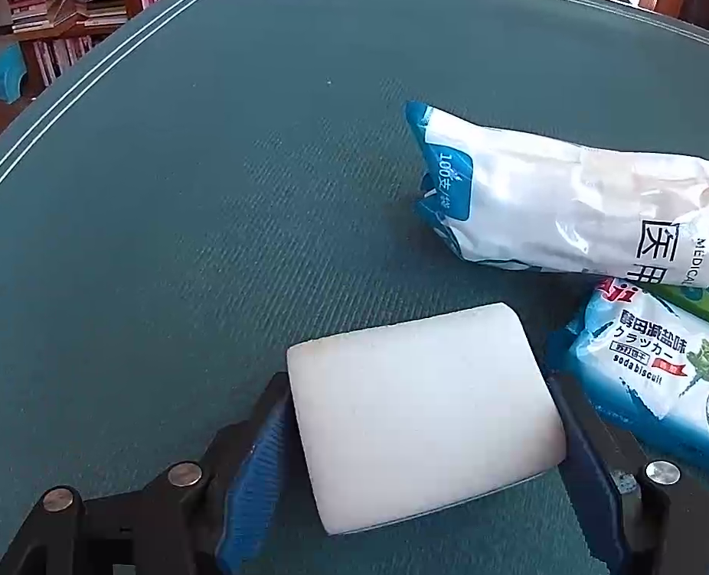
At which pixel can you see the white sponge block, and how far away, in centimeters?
(419, 422), 9.7 centimeters

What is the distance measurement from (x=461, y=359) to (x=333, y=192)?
106 millimetres

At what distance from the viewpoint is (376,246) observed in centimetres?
17.2

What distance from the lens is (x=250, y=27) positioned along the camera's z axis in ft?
0.940

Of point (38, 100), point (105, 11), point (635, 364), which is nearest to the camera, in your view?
point (635, 364)

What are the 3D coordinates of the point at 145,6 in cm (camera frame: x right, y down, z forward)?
(-77.4, -94.6, 131.8)

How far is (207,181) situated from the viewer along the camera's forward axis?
0.196 m

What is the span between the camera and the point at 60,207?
0.192 meters

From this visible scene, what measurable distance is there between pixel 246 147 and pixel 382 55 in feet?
0.355

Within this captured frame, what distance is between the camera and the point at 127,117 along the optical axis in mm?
230

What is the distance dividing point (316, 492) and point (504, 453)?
0.040 meters

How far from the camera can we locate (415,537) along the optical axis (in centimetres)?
11.3

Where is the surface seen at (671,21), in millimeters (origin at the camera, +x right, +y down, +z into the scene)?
(299, -260, 326)

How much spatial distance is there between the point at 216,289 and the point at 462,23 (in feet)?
0.822

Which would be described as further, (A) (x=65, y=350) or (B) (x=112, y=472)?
(A) (x=65, y=350)

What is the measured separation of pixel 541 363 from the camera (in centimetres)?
14.1

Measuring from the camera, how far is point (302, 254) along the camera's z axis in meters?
0.171

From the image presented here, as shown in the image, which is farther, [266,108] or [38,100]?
[38,100]
